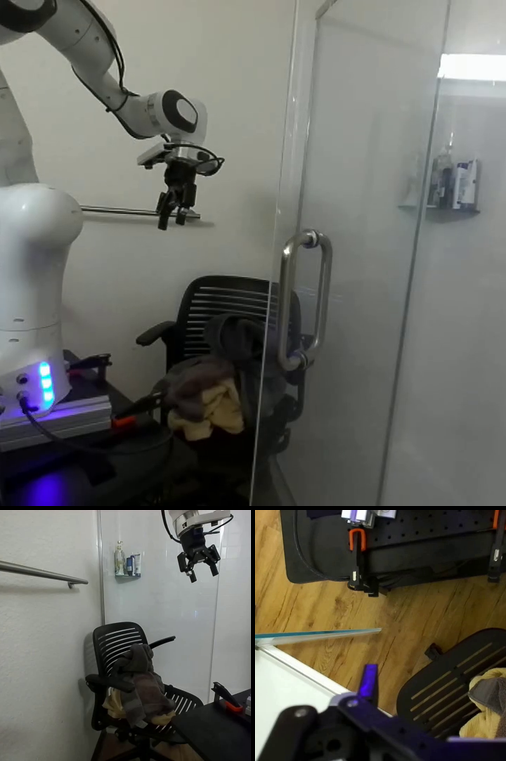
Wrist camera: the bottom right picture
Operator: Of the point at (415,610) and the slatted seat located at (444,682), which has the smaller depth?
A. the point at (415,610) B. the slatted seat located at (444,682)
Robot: B
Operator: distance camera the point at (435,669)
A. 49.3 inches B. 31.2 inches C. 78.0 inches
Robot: B
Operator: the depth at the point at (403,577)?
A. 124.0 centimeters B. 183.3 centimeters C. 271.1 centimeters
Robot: A
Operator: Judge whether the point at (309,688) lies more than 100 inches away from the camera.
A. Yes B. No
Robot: B
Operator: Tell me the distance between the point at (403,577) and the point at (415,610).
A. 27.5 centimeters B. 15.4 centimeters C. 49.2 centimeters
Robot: B
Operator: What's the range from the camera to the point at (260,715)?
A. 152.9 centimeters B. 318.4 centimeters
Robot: A
